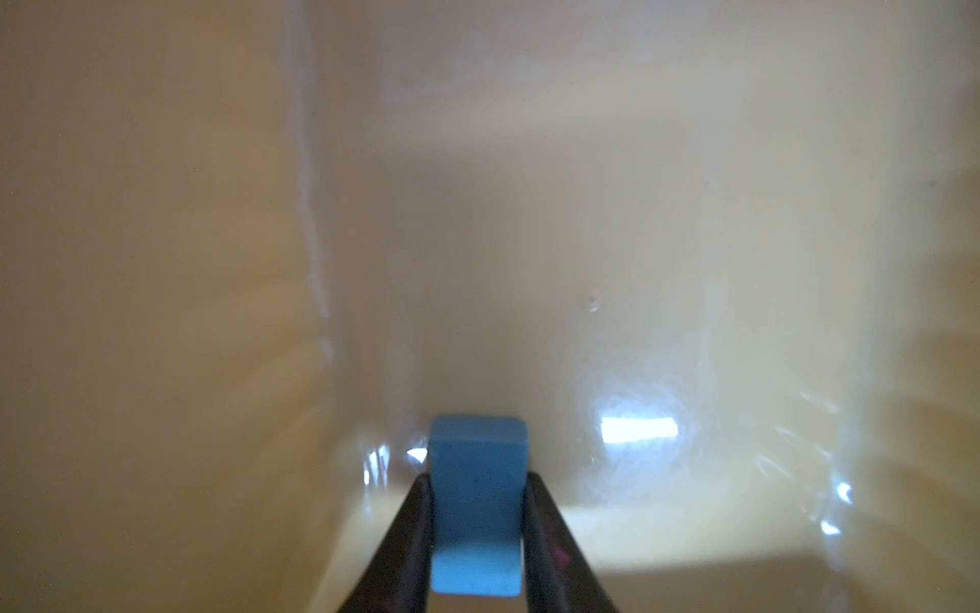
### From the wrist camera's point of view, how high or low is the blue eraser at pixel [478, 448] relative to the gripper's aim, in cm?
up: 1.9

